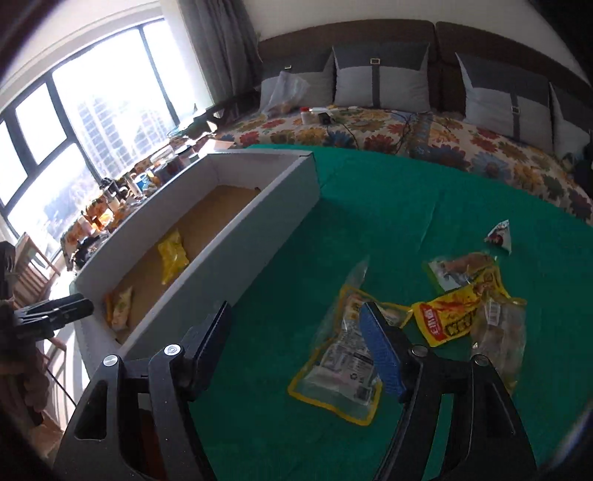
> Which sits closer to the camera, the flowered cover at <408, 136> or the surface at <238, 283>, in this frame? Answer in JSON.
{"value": "surface at <238, 283>"}
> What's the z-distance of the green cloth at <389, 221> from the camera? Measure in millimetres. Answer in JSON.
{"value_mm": 362}
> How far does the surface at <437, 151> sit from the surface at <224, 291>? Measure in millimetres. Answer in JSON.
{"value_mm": 802}
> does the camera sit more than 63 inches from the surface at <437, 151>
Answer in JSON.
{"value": false}
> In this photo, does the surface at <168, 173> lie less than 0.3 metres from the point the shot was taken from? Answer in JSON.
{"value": false}
